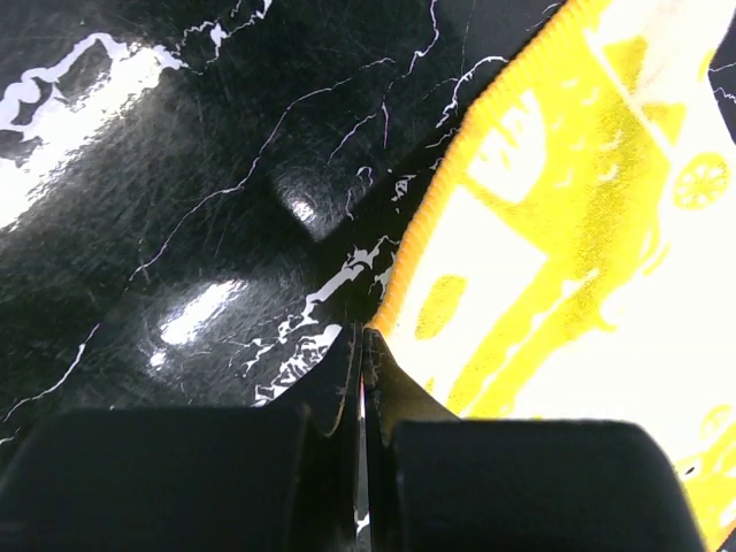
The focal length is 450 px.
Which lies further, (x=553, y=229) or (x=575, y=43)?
(x=553, y=229)

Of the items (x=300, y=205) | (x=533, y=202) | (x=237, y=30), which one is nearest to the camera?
(x=237, y=30)

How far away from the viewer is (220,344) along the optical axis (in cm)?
19.2

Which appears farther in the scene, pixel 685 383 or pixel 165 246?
pixel 685 383

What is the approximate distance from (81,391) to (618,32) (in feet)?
0.890

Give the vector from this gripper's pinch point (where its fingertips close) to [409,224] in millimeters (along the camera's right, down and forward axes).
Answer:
(19, -43, 43)

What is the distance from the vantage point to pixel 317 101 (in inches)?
6.63

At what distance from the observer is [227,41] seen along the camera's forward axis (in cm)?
15.2

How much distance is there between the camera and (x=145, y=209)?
164 mm

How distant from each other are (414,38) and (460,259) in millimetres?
91

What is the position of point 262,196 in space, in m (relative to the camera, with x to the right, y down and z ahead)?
(-0.042, -0.033, 0.175)

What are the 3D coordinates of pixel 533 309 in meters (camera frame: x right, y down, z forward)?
(0.082, 0.015, 0.226)

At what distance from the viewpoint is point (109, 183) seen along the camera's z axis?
157 millimetres

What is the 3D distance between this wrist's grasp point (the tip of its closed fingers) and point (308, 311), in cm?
5.6

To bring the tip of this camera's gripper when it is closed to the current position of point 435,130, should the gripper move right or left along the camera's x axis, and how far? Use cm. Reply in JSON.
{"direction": "right", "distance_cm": 2.9}

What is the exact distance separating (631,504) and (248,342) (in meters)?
0.181

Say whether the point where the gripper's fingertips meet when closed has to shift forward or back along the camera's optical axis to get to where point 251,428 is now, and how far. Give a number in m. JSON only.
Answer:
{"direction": "back", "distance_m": 0.107}

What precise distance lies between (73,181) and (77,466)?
154 millimetres

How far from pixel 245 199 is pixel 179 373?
0.081 m

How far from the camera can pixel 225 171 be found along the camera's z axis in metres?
0.167

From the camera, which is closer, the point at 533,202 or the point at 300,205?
the point at 300,205

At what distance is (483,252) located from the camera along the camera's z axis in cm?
20.4

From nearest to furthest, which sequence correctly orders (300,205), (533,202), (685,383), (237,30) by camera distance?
(237,30) < (300,205) < (533,202) < (685,383)

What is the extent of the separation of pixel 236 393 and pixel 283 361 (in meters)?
0.026

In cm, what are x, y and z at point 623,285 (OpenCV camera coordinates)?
(13.8, 0.3, 24.2)

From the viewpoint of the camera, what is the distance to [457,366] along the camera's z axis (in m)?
0.219

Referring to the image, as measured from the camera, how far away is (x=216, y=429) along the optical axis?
39 mm
